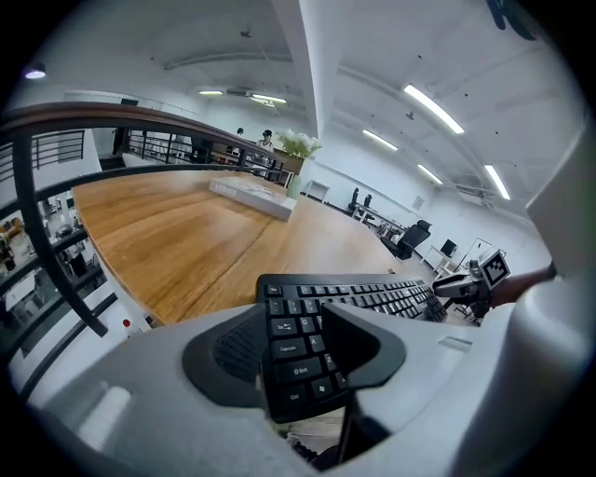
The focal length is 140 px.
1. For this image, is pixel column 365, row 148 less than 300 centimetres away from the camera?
No.
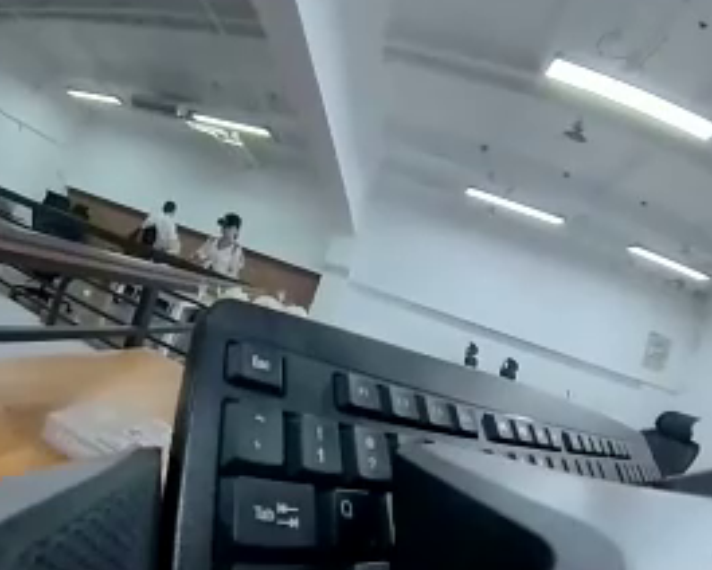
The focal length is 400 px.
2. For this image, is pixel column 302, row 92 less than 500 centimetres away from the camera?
Yes.
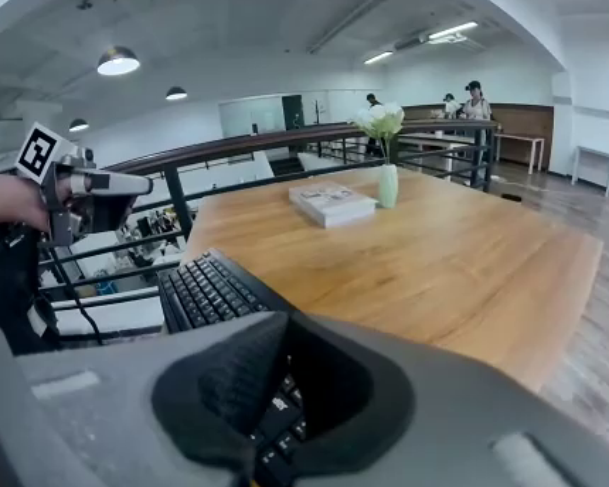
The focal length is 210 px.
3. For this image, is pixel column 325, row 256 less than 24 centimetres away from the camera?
No.
